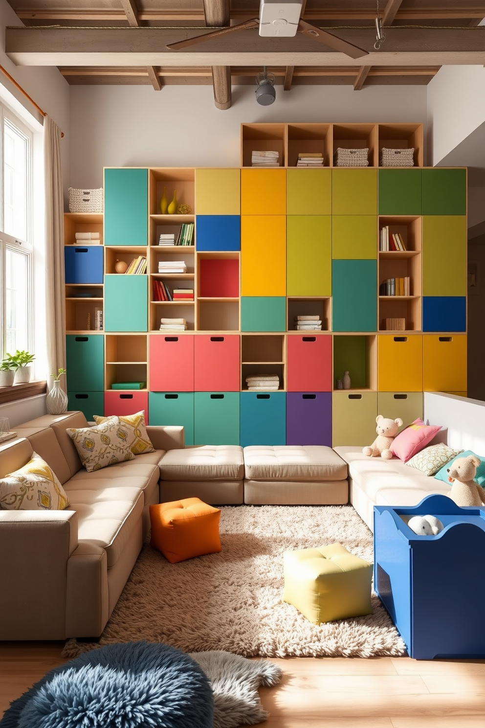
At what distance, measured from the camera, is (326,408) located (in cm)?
451

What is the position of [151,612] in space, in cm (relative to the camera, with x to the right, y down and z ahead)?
(-39, 105, 219)

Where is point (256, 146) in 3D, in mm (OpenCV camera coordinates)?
(130, -2034, 4828)

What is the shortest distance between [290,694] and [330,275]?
3.41 metres

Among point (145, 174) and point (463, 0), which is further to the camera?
point (145, 174)

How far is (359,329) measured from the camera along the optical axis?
4.52 metres

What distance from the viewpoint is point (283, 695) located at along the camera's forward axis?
67.0 inches

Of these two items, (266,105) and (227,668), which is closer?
(227,668)

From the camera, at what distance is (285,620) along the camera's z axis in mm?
2109

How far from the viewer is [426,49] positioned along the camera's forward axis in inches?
139

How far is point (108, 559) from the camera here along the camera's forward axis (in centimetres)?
209

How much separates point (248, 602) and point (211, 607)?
0.53ft

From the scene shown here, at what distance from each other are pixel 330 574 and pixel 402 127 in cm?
399

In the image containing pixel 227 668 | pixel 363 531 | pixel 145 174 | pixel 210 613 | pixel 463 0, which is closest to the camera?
pixel 227 668

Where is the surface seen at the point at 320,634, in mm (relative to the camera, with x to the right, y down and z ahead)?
(305, 1055, 2016)

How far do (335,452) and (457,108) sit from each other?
2886mm

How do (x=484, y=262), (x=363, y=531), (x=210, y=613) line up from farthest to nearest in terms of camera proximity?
(x=484, y=262) → (x=363, y=531) → (x=210, y=613)

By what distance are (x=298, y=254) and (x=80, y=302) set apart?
2.07 meters

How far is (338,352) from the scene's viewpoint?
16.0 feet

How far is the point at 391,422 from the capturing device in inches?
150

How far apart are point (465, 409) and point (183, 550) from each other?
2.15 meters

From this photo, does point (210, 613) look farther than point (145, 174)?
No

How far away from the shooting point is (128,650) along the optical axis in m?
1.50
